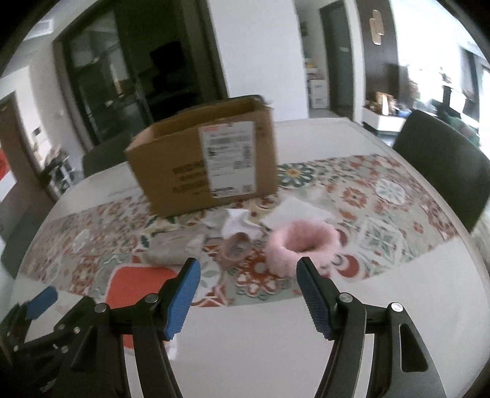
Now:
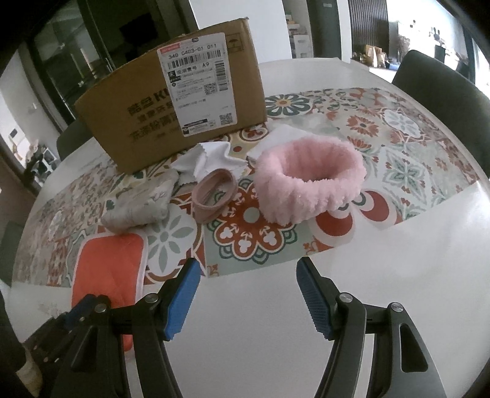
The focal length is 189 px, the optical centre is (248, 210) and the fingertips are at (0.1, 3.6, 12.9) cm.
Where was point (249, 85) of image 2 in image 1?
[267, 165]
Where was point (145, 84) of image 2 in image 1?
[188, 153]
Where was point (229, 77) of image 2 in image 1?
[253, 158]
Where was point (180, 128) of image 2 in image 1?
[211, 191]
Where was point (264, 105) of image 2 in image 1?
[277, 177]
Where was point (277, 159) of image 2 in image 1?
[281, 235]
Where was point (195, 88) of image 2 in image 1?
[226, 163]
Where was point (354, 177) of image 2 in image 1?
[331, 250]
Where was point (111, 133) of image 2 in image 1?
[153, 184]
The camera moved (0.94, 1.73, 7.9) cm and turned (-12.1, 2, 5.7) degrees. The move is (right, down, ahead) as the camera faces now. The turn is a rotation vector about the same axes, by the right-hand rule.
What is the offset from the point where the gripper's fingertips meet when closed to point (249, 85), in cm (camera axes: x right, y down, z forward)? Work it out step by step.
Same point in image 1: (267, 165)
Lens distortion: too large to triangulate
Depth ≈ 19.3 cm
Right of the camera ≈ 0.2 cm
Down from the camera ≈ -15.1 cm
From the fingertips = (right, down, depth) - fingertips = (0.2, -15.1, 19.3) - (0.1, 3.6, 12.9) = (0.1, -18.7, 6.4) cm
If I closed now, would that point be between the fingertips? no
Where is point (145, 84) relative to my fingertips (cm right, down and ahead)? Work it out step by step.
Same point in image 1: (188, 153)
Lens distortion: too large to triangulate
Depth ≈ 15.4 cm
Right of the camera ≈ -11.6 cm
Down from the camera ≈ -14.3 cm
From the fingertips = (right, down, depth) - fingertips = (-11.6, -14.3, 15.4) - (0.1, 3.6, 12.9) = (-11.7, -17.9, 2.5) cm
If I closed now, would that point be between the fingertips? no
